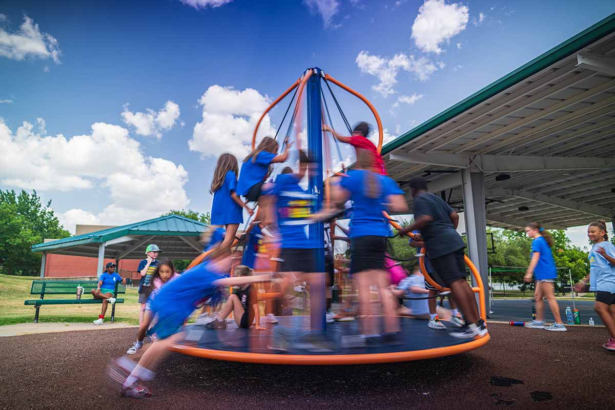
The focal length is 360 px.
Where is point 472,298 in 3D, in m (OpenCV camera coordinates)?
(1.35, 0.77, 2.98)

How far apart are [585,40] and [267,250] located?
214 inches

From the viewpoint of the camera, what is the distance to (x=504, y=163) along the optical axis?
9.76 metres

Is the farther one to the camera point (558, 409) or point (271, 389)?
point (271, 389)

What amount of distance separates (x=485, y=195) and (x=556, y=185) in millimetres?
2353

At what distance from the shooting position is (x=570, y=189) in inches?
507

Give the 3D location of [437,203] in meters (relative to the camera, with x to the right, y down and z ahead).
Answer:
(1.14, -0.01, 3.19)

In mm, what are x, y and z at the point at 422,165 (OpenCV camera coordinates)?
(3308, -1127, 10469)

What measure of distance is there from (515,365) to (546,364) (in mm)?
273

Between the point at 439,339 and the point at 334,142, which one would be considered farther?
the point at 334,142

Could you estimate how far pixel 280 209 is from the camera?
2.92 m

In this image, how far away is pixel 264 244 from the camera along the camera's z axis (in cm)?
396

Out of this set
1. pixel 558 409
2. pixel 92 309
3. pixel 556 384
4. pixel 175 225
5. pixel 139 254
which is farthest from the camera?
pixel 139 254

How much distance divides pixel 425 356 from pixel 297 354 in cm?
91

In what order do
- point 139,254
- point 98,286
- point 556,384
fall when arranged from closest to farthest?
point 556,384 → point 98,286 → point 139,254

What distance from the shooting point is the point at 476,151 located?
31.8 ft

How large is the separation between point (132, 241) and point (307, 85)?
2267cm

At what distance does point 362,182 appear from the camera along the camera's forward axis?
9.41 feet

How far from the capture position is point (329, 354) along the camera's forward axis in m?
2.51

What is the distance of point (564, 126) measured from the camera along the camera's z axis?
8.05m

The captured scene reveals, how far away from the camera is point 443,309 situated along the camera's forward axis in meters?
4.59

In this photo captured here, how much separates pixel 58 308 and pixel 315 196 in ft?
36.8

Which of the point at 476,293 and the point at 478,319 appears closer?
the point at 478,319
